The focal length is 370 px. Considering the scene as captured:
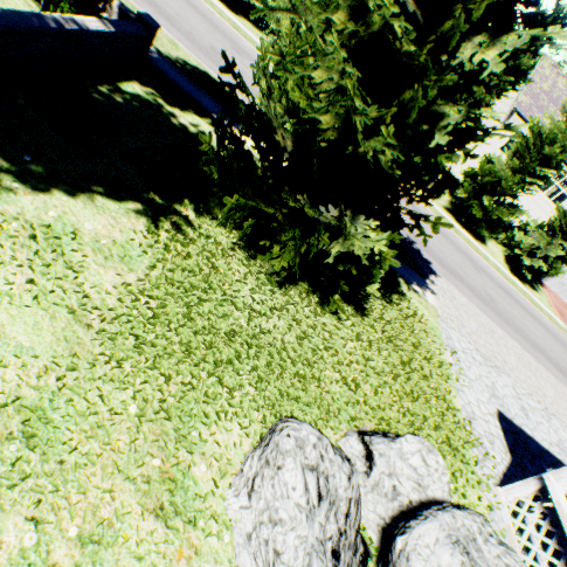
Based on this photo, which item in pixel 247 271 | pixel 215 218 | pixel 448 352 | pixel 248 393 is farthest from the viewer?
pixel 448 352

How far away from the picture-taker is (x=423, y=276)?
13169mm

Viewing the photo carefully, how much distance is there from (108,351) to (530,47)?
22.7ft

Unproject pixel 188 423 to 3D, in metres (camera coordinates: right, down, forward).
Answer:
(-1.06, 1.58, 4.03)

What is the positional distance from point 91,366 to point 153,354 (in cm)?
71

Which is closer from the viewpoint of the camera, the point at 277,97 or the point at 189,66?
the point at 277,97

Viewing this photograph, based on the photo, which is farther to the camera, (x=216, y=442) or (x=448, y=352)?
(x=448, y=352)

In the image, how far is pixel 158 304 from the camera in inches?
190

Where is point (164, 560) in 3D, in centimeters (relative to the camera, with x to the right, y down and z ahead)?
(-104, 240, 304)

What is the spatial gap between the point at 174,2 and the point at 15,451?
60.5ft

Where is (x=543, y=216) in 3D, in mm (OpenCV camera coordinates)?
(23293, -5846, 35547)

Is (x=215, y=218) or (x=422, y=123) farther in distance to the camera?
(x=215, y=218)

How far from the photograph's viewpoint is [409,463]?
517 cm

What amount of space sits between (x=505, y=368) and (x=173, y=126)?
1244cm

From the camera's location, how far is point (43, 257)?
166 inches

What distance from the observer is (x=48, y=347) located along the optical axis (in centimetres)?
359

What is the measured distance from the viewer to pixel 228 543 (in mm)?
3476

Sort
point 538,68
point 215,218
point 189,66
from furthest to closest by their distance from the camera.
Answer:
point 538,68
point 189,66
point 215,218

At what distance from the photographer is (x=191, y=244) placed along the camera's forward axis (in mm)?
6161

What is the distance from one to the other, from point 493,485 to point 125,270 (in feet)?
26.0

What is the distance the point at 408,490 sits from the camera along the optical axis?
4925 millimetres

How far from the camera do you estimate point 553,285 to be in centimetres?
3344

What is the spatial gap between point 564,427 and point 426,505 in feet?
36.1
